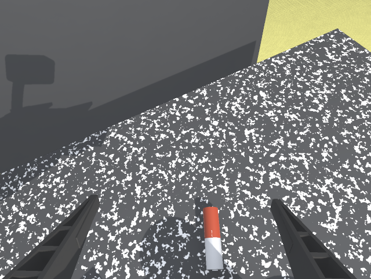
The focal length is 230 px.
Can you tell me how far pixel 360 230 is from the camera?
262 millimetres

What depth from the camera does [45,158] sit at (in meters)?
0.355

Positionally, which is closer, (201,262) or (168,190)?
(201,262)

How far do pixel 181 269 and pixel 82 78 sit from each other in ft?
1.475

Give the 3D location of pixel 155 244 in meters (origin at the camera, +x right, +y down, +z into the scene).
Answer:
(-0.036, 0.126, 0.278)

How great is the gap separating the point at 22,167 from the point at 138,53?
0.334 metres

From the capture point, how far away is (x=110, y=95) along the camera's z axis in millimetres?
597

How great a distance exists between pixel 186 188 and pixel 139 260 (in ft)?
0.332

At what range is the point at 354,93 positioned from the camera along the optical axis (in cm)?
35.3

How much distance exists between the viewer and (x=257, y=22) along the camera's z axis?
613 mm

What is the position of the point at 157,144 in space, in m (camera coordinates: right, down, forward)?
(-0.041, 0.007, 0.346)

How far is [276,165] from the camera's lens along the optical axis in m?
0.310

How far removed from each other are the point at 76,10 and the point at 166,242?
1.361 feet

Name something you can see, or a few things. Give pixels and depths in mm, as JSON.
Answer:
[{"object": "battery", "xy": [212, 239], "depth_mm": 257}]

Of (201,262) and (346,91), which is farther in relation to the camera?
(346,91)

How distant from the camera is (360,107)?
339 mm

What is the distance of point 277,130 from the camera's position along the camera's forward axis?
0.335m

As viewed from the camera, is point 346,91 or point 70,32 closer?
point 346,91
